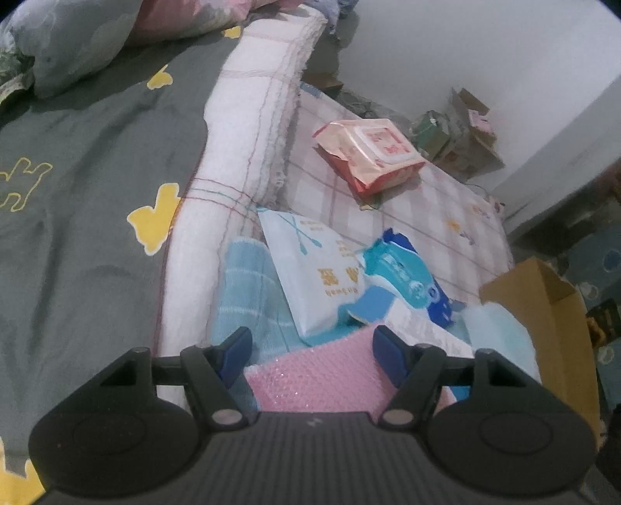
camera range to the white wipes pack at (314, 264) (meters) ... 0.233
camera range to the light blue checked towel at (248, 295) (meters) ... 0.186
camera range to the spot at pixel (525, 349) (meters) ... 0.236
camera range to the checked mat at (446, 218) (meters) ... 0.475
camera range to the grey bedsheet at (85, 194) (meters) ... 0.170
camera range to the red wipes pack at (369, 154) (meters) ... 0.356
